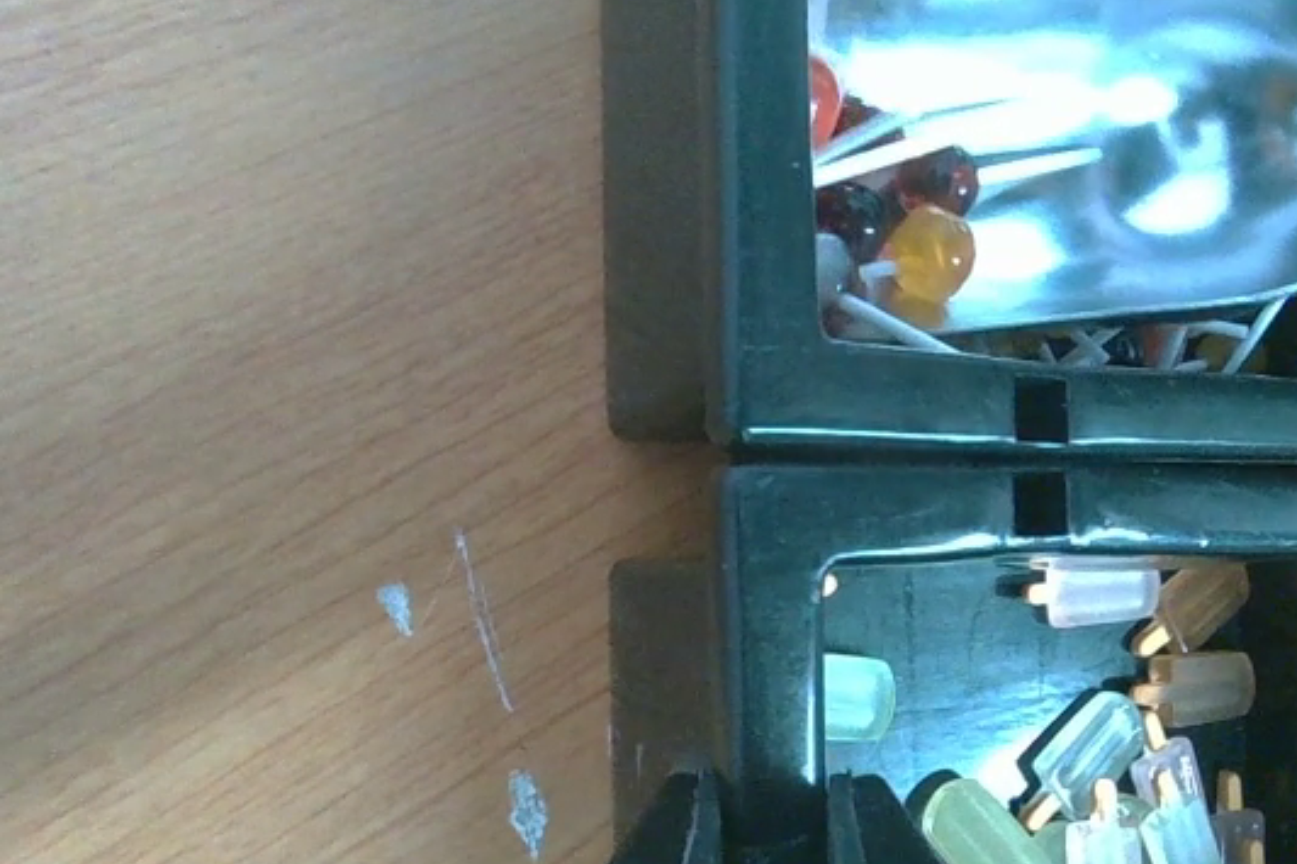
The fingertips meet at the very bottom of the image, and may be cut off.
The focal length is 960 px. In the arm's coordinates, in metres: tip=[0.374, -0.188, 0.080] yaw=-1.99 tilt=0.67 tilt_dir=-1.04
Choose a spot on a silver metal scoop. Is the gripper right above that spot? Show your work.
Silver metal scoop: at (1193, 108)
Spot straight below the gripper: (776, 834)
Offset right in the image: about 0.081 m
Offset up in the image: about 0.101 m
Image right, in the arm's axes = (cos(yaw), sin(yaw)) = (cos(-1.99), sin(-1.99)) = (-0.407, -0.913)
Image up, in the arm's axes = (-sin(yaw), cos(yaw)) = (0.913, -0.407)
Move = offset right * image right + offset up * image up = 0.081 * (-0.407, -0.913) + 0.101 * (0.913, -0.407) = (0.059, -0.115) m
New position = tip + move = (0.374, -0.188) + (0.059, -0.115) = (0.433, -0.303) m
Distance to move = sqrt(0.059^2 + (-0.115)^2) = 0.129 m
Lined up (within 0.02 m)? 0.129 >= 0.02, so no
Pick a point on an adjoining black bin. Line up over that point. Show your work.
Adjoining black bin: at (721, 354)
Spot straight below the gripper: (776, 834)
Offset right in the image: about -0.009 m
Offset up in the image: about 0.046 m
Image right, in the arm's axes = (cos(yaw), sin(yaw)) = (cos(-1.99), sin(-1.99)) = (-0.407, -0.913)
Image up, in the arm's axes = (-sin(yaw), cos(yaw)) = (0.913, -0.407)
Move = offset right * image right + offset up * image up = -0.009 * (-0.407, -0.913) + 0.046 * (0.913, -0.407) = (0.046, -0.011) m
New position = tip + move = (0.374, -0.188) + (0.046, -0.011) = (0.420, -0.199) m
Distance to move = sqrt(0.046^2 + (-0.011)^2) = 0.047 m
Lined up before moving (within 0.02 m)? 0.047 >= 0.02, so no
